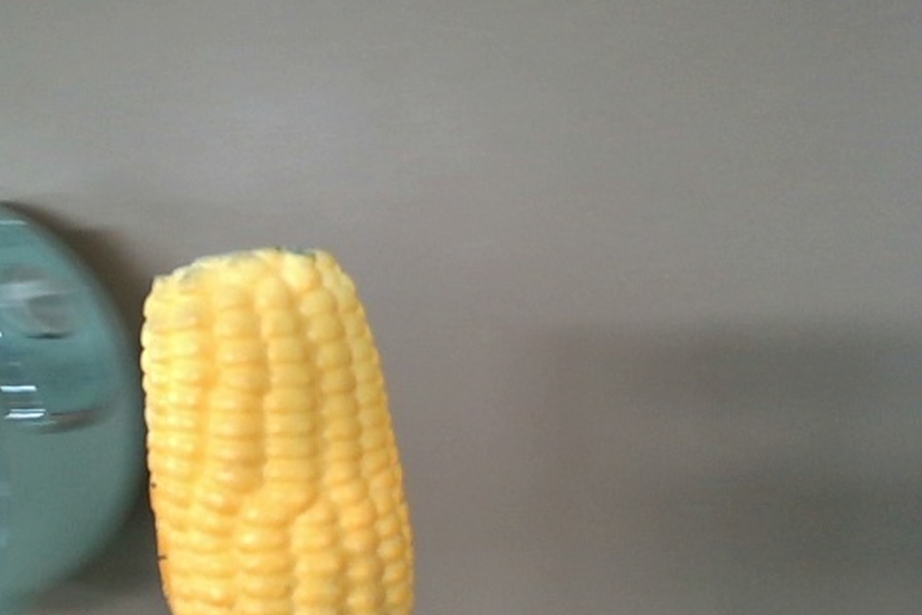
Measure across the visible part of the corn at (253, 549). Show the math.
True size ≈ 4.4 cm
Opposite edges: (161, 561), (410, 531)
Size in the image = √((410 - 161)² + (561 - 531)²) = 251 px
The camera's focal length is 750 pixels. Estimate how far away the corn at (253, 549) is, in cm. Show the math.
Distance from the camera = focal length · true size / size in the image = 750 · 4.4 / 251 = 13.1 cm
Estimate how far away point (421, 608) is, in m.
0.433
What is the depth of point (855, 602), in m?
0.367
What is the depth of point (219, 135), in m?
0.410
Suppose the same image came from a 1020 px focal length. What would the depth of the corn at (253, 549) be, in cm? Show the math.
Distance from the camera = focal length · true size / size in the image = 1020 · 4.4 / 251 = 17.9 cm
